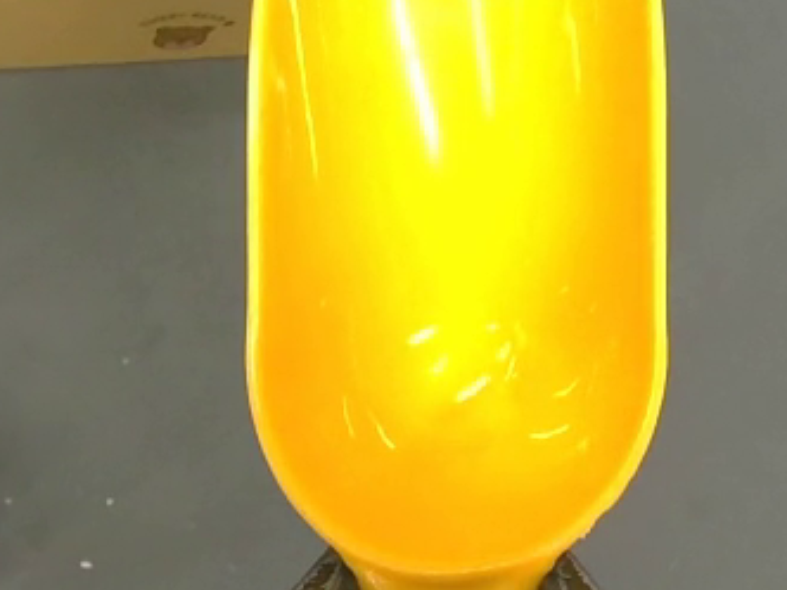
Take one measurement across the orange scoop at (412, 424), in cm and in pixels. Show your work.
Physical size ≈ 5.4 cm
Edges: (257, 424), (653, 424)
Apparent size = 653 - 257 = 396 px
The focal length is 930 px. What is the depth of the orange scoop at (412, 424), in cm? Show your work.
Distance = focal length × physical size / apparent size = 930 × 5.4 / 396 = 12.7 cm
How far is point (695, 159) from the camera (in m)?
0.422
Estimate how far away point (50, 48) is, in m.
0.293
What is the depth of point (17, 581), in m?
0.280
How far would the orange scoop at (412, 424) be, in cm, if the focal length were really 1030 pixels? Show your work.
Distance = focal length × physical size / apparent size = 1030 × 5.4 / 396 = 14.0 cm
